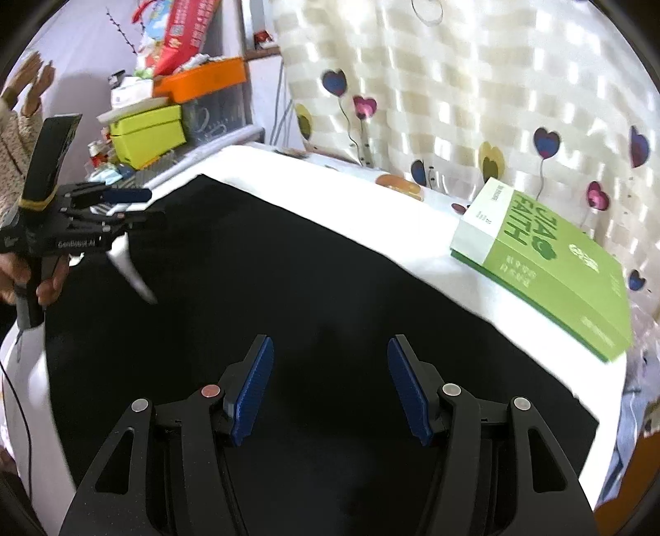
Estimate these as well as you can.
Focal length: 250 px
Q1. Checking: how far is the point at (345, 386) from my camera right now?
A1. 16.0 cm, roughly.

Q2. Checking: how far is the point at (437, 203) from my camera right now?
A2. 29.8 cm, roughly.

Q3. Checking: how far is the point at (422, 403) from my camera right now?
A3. 7.1 cm, roughly.

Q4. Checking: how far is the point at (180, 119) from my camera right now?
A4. 43.7 cm, roughly.

